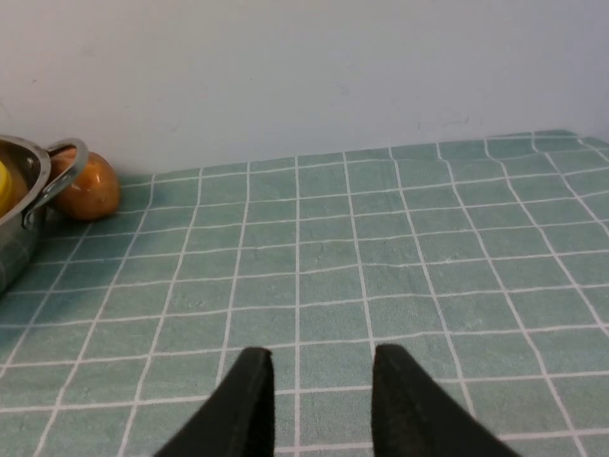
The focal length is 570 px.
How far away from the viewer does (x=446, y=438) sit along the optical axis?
7.9 centimetres

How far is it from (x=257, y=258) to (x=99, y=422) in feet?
0.560

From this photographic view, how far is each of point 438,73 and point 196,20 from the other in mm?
219

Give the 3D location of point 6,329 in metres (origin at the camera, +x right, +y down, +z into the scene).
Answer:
(-0.208, 0.071, 0.401)

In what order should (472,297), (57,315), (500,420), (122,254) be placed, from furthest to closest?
1. (122,254)
2. (57,315)
3. (472,297)
4. (500,420)

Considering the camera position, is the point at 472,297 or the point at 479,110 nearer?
the point at 472,297

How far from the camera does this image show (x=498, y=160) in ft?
1.720

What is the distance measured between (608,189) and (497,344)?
0.209 meters

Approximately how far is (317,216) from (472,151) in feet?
0.563

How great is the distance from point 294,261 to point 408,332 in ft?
0.394

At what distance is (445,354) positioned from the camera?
0.317 meters

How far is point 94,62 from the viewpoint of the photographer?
1.729 ft

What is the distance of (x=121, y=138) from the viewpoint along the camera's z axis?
568 mm

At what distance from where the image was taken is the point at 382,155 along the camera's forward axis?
1.841 feet

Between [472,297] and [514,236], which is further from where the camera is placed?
[514,236]

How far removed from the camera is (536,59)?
1.693 feet

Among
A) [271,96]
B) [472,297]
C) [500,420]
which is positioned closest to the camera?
[500,420]

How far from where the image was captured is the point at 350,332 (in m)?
0.347

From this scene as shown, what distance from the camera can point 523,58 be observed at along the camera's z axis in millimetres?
516

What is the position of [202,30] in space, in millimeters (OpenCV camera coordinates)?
(-89, -173, 508)

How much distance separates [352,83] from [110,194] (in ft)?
0.791

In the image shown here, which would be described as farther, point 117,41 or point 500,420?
point 117,41

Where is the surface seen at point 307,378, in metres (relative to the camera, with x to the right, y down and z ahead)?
(0.002, 0.083, 0.318)
